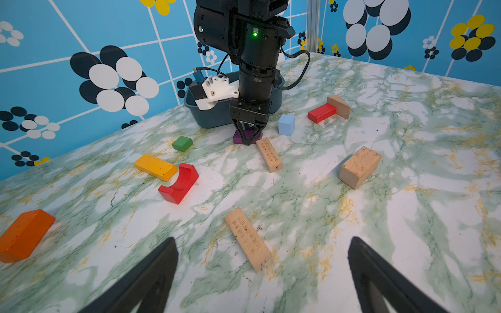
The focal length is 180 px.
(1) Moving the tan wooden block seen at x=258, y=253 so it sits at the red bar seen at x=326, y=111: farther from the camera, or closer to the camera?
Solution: farther
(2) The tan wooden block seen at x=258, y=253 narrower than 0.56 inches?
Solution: No
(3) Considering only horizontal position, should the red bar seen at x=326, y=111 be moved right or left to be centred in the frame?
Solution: left
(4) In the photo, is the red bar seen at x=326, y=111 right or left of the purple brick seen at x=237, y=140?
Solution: right
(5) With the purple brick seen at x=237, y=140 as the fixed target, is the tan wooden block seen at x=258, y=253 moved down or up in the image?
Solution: up
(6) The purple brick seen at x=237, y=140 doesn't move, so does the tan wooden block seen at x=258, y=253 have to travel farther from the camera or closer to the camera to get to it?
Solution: farther
